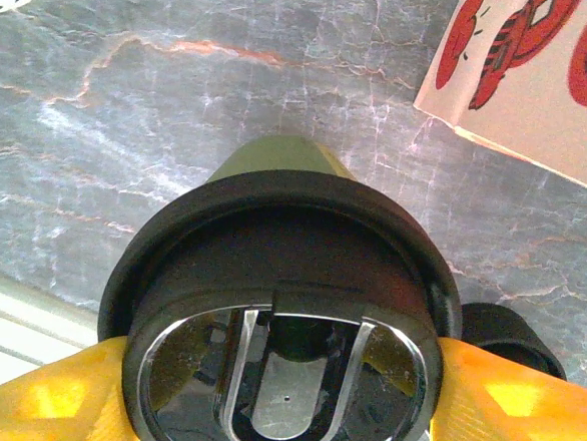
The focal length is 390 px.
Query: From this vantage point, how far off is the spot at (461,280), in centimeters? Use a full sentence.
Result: The spot at (461,280) is at a depth of 24.7 centimetres.
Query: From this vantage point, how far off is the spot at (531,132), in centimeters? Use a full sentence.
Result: The spot at (531,132) is at a depth of 10.4 centimetres.
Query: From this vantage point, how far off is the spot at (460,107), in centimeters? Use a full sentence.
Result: The spot at (460,107) is at a depth of 15.0 centimetres.
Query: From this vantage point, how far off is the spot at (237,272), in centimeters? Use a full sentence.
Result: The spot at (237,272) is at a depth of 7.3 centimetres.
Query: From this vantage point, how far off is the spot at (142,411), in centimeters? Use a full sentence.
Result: The spot at (142,411) is at a depth of 8.0 centimetres.
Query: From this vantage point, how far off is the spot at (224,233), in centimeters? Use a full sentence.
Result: The spot at (224,233) is at a depth of 8.2 centimetres.
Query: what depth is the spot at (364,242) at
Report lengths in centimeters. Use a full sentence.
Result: The distance between the lens and the spot at (364,242) is 8.4 centimetres.
